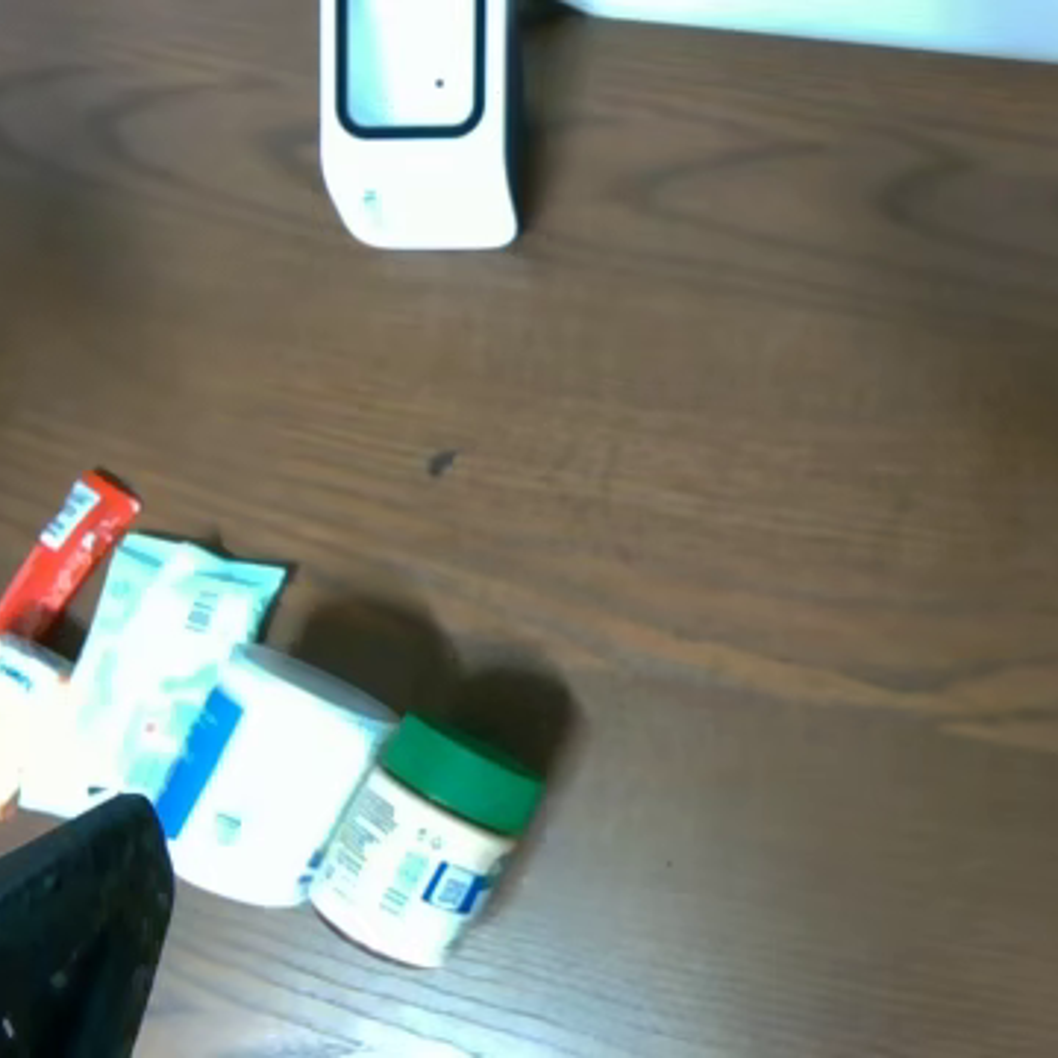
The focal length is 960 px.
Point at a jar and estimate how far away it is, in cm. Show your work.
Position in the image: (436, 821)
Edges: (361, 945), (482, 743)
Apparent size = √((482 - 361)² + (945 - 743)²) = 235 px
Actual size ≈ 8.9 cm
Depth = focal length · actual size / apparent size = 960 · 8.9 / 235 = 36.4 cm
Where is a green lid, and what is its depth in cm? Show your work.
Position in the image: (442, 762)
Edges: (392, 740), (533, 811)
Apparent size = √((533 - 392)² + (811 - 740)²) = 158 px
Actual size ≈ 6.4 cm
Depth = focal length · actual size / apparent size = 960 · 6.4 / 158 = 38.9 cm
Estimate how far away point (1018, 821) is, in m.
0.41
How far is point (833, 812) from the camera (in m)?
0.42
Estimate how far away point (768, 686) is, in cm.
43.2
